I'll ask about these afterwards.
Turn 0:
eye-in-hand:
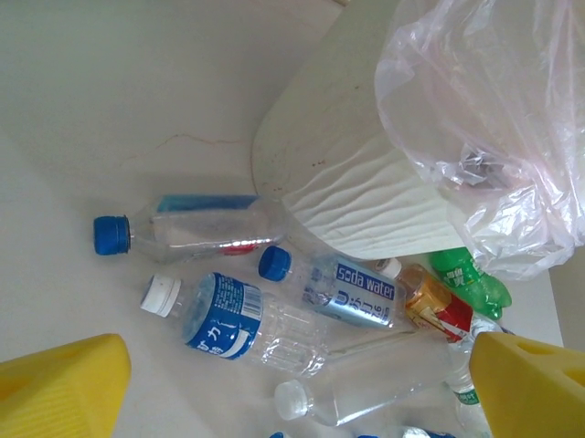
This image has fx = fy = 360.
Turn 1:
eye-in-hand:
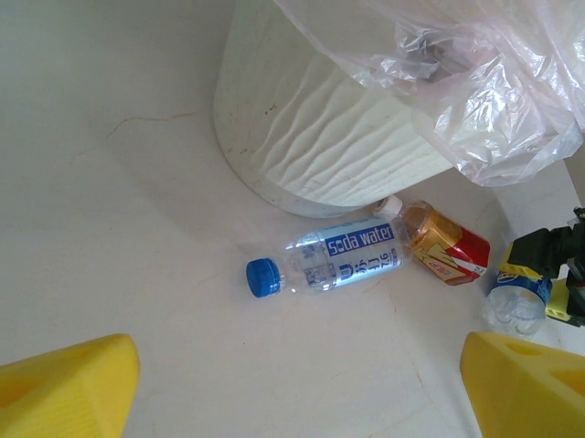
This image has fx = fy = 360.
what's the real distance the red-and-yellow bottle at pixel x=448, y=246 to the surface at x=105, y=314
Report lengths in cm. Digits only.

32.5

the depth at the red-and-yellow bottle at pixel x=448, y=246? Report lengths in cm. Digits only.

37.3

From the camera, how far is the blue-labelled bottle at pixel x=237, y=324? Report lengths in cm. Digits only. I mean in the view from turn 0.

27.8

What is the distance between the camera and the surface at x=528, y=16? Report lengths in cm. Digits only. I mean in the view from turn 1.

12.1

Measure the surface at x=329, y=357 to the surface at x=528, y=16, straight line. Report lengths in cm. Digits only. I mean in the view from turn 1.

30.0

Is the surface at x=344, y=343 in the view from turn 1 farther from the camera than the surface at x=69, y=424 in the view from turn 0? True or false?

True.

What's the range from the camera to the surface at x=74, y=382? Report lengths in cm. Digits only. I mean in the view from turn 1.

6.9

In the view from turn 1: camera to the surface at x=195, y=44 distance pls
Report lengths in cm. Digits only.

38.6

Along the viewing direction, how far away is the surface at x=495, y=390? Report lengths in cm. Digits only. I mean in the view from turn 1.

7.9

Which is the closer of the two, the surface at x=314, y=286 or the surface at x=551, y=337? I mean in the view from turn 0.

surface at x=314, y=286

